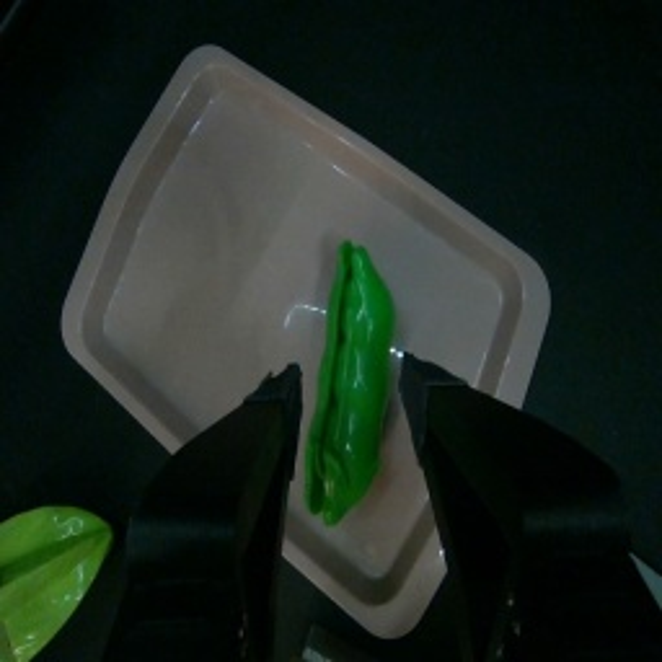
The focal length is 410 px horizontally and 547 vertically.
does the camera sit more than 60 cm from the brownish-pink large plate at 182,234 No.
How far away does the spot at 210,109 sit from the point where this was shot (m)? I'd estimate 0.247 m.
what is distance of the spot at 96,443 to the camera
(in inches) I'd estimate 9.1 in.
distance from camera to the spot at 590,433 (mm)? Around 199 mm.
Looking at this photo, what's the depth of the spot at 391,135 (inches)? Maybe 9.3 in.
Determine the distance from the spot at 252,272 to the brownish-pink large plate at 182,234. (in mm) Close to 48 mm.
